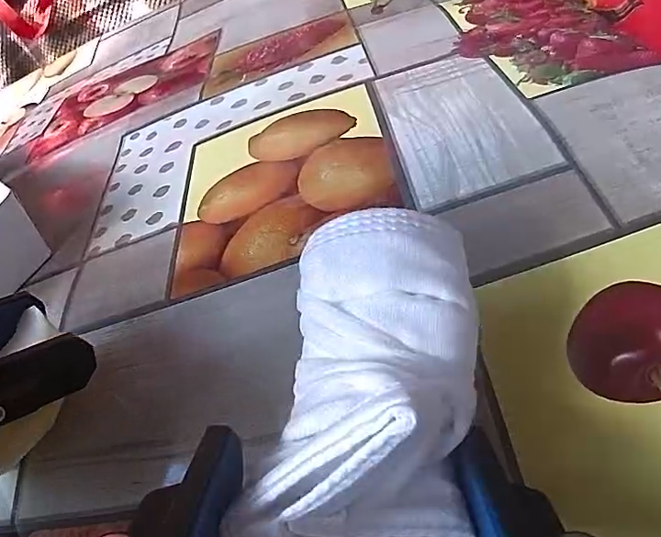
**what depth is the rolled white towel @ 385,370 at
I need it in millimetres. Answer in JSON.**
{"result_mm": 106}

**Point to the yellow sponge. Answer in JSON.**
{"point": null}

**The spot at 356,311 and the spot at 425,265: distance? I need it in millimetres. Answer in JSON.**
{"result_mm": 18}

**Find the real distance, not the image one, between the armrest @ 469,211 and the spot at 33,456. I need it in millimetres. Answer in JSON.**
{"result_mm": null}

